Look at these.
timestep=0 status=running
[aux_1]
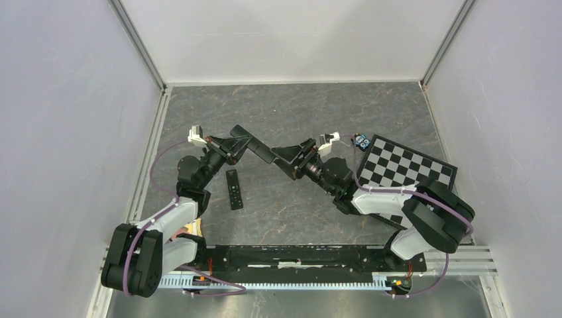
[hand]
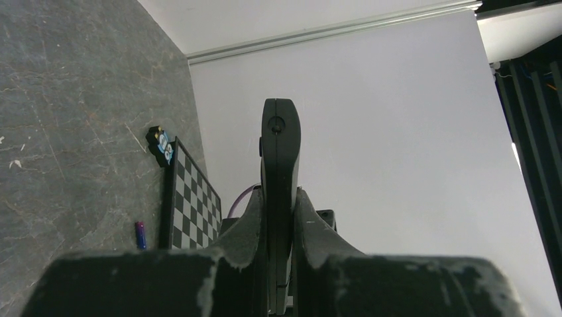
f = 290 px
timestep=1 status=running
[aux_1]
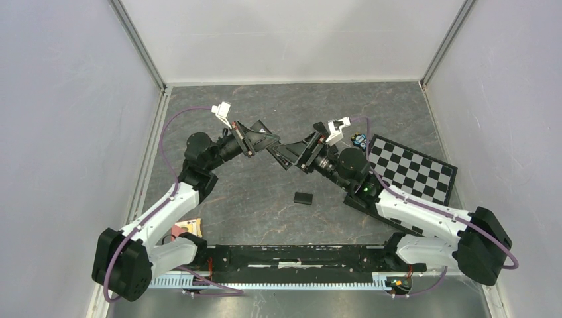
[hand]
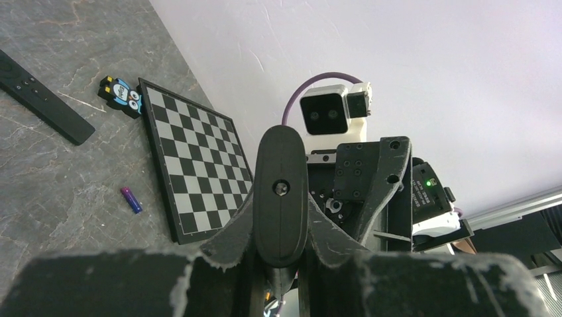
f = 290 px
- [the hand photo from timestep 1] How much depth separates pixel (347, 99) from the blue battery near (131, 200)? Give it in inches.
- Roughly 6.2 in farther from the camera.
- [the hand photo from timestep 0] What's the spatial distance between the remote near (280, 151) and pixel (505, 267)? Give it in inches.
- roughly 40.5 in
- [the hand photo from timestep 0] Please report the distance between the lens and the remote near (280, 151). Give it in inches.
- Close to 3.8 in.
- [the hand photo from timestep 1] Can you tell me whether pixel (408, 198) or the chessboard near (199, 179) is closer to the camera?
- Pixel (408, 198), I think.
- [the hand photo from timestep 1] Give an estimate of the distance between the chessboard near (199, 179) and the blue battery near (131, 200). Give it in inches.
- Straight line: 6.1 in.
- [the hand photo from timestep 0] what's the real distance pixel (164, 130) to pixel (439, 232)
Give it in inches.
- It's about 31.7 in.
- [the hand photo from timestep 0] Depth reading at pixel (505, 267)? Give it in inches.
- Maybe 32.7 in.
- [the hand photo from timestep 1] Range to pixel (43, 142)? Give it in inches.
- 13.7 in from the camera.
